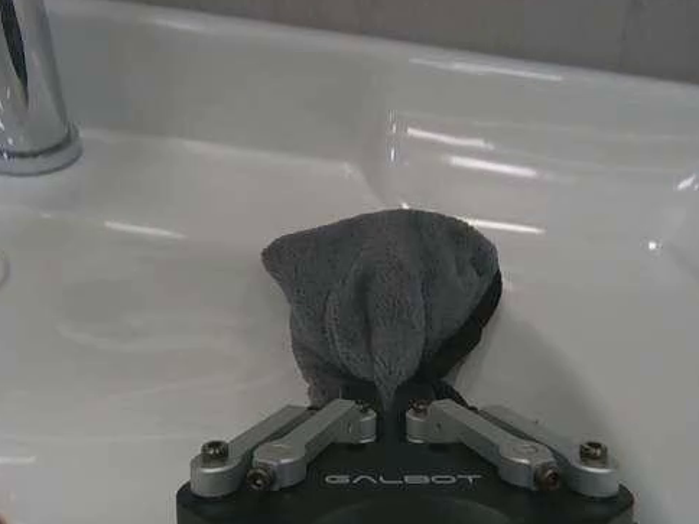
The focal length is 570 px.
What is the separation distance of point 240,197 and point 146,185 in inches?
1.91

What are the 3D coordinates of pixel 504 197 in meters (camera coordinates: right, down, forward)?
(0.084, -0.035, 0.303)

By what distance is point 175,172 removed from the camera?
30.6 cm

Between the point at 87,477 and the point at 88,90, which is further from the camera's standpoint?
the point at 88,90

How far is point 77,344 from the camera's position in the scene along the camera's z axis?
274 mm

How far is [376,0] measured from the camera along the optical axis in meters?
0.306

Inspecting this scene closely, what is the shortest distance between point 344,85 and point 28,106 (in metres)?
0.156

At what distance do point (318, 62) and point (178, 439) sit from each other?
0.685 ft

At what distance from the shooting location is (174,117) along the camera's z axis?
31.5cm

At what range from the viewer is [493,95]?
311mm

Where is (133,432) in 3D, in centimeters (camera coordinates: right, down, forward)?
(-10.6, 8.3, 27.4)

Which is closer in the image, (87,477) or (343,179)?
(87,477)

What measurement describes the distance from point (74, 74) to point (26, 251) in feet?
0.356

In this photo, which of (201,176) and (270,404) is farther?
(201,176)

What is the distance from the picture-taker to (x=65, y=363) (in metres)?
0.275

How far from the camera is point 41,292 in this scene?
0.267 metres

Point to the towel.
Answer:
(383, 292)

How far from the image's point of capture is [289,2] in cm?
30.6
